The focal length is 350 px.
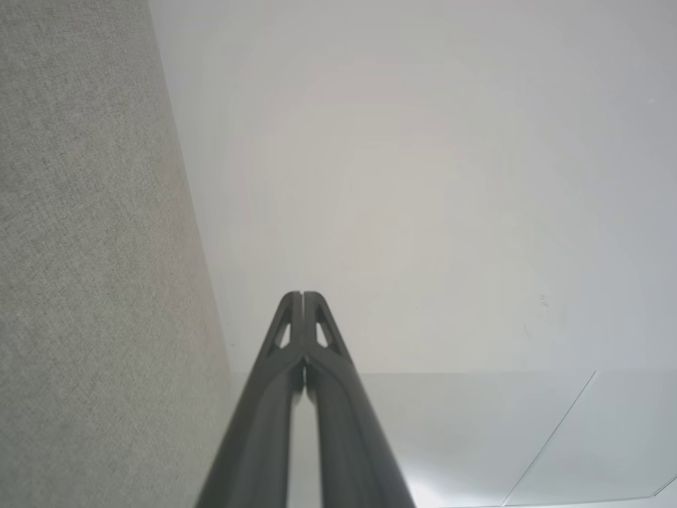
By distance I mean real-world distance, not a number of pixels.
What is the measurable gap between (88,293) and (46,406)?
6.1 centimetres

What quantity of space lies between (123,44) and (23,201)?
0.157 metres

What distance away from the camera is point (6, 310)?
13.6 centimetres

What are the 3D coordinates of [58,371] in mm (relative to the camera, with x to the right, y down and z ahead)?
(-145, 62, 166)

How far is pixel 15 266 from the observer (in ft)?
0.459

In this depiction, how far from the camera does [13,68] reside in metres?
0.136

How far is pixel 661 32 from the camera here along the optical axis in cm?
39.9

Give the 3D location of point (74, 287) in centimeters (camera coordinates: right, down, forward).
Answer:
(-14.5, 1.9, 17.7)

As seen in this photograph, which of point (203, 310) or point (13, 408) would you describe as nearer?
point (13, 408)

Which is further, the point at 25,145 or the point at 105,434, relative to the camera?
the point at 105,434

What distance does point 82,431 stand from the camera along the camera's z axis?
186mm

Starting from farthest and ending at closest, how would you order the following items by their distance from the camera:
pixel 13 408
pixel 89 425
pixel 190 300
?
pixel 190 300, pixel 89 425, pixel 13 408

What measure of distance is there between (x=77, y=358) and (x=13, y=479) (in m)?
0.060

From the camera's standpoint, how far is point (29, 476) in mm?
150

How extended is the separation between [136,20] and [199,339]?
0.313 metres

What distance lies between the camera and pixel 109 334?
0.209 m

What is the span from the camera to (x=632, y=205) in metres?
0.528

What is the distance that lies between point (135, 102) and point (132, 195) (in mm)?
76

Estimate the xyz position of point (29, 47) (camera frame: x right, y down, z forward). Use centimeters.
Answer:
(-14.8, -9.9, 14.5)

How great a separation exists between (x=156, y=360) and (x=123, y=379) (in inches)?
1.93

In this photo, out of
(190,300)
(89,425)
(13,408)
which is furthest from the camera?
(190,300)

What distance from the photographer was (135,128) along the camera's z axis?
24.5 centimetres

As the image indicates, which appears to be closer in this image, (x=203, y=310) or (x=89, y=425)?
(x=89, y=425)
